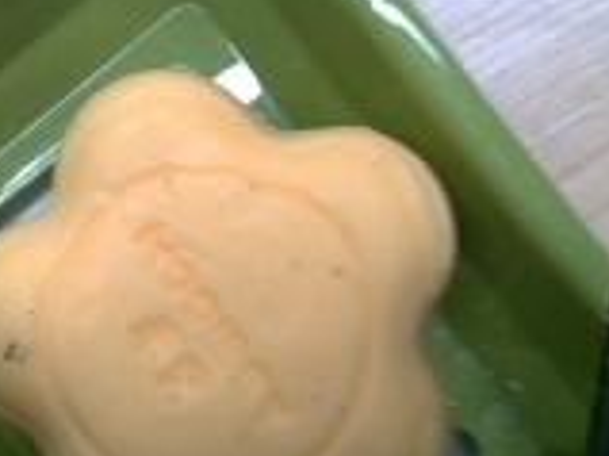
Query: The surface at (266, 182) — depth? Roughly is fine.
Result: 10 centimeters.
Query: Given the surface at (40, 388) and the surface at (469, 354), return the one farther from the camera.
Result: The surface at (469, 354).
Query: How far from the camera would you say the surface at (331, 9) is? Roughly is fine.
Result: 11 centimeters.
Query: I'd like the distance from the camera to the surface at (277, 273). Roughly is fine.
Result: 9 centimeters.
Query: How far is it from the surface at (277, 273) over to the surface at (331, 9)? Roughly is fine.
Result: 4 centimeters.
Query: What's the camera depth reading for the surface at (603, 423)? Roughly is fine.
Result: 10 centimeters.
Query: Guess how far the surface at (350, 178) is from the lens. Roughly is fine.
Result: 10 centimeters.
